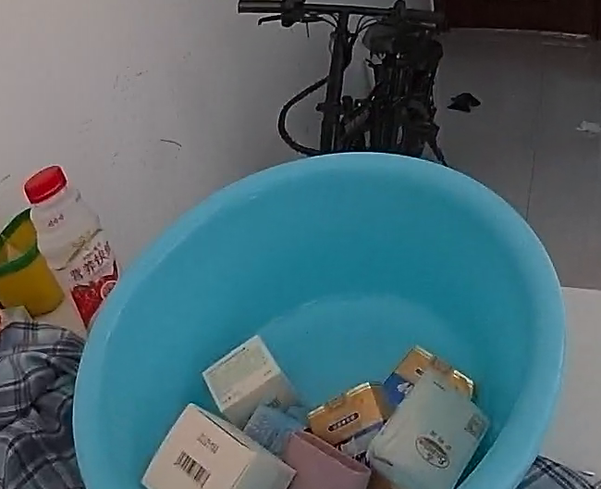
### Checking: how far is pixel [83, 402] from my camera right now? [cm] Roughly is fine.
About 34 centimetres.

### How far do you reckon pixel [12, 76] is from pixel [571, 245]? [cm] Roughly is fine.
About 160 centimetres.

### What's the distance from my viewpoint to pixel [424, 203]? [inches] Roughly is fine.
About 15 inches.

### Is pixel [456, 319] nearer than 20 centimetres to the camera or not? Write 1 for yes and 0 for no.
0

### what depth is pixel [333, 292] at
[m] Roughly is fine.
About 0.46 metres.

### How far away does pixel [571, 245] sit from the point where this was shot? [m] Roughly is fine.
About 1.68 metres.

